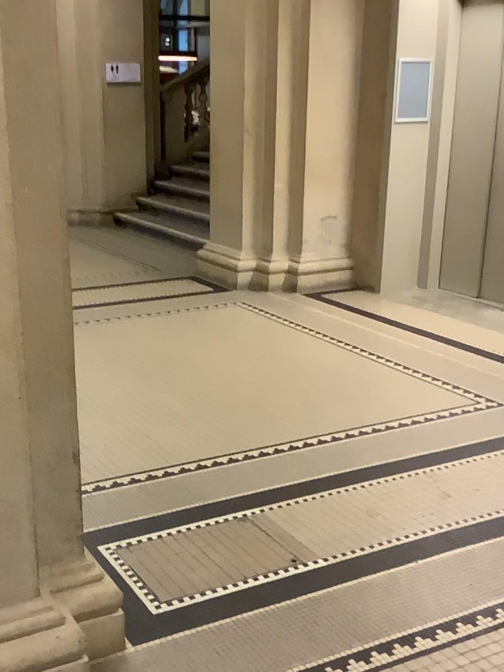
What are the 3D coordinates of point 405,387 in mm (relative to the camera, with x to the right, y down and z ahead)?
(824, 280, 4876)

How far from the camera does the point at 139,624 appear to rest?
105 inches

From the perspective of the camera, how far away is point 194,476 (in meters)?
3.73

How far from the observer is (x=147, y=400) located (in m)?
4.61

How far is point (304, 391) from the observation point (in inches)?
188

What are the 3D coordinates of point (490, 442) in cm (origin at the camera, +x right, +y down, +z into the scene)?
(109, 49, 417)

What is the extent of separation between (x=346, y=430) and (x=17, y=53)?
2659 mm

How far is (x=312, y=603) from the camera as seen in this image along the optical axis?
2.84 m

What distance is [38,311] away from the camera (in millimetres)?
2255

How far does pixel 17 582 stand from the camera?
2274 mm

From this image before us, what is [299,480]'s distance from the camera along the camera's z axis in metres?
3.74

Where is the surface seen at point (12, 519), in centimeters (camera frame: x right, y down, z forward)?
(-61, 46, 223)

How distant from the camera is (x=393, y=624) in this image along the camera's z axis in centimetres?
272
